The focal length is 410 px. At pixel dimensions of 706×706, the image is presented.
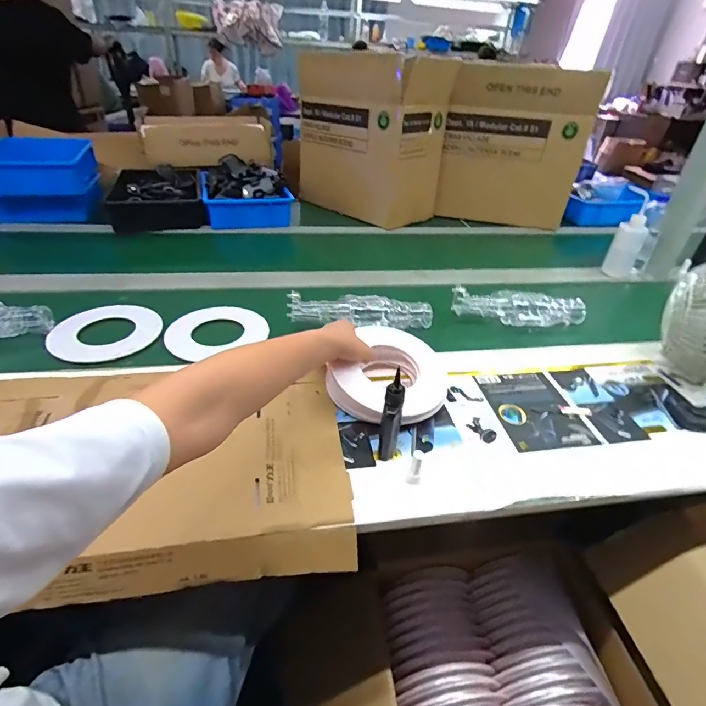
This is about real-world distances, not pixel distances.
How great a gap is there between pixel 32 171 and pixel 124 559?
3.736ft

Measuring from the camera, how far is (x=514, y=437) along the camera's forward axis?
0.642 metres

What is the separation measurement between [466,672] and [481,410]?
0.446 m

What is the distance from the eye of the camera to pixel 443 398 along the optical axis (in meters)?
0.684

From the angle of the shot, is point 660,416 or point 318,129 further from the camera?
point 318,129

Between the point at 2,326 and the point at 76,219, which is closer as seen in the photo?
the point at 2,326

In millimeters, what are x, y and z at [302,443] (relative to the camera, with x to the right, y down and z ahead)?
(-73, 131, 596)

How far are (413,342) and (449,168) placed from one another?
95.3cm

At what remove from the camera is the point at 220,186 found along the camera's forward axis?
127.7 centimetres

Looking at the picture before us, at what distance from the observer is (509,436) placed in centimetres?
64.3

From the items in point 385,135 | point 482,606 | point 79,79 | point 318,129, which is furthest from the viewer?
point 79,79

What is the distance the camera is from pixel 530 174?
141.5 centimetres

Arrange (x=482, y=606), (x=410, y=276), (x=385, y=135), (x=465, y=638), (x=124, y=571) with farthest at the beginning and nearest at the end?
(x=385, y=135)
(x=410, y=276)
(x=482, y=606)
(x=465, y=638)
(x=124, y=571)

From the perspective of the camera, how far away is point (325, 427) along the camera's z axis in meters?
0.630

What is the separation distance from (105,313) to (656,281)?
4.710ft

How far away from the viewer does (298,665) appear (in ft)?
2.425

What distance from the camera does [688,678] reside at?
1.937 ft

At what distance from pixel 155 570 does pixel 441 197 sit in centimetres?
145.4

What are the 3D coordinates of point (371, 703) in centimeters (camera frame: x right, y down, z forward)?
(3.0, 55.7, 65.4)

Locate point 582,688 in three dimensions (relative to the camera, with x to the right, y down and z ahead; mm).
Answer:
(388, 567, 697)

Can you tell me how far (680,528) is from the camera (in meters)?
0.691

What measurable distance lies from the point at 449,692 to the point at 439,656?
4.9cm

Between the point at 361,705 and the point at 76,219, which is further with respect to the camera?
the point at 76,219
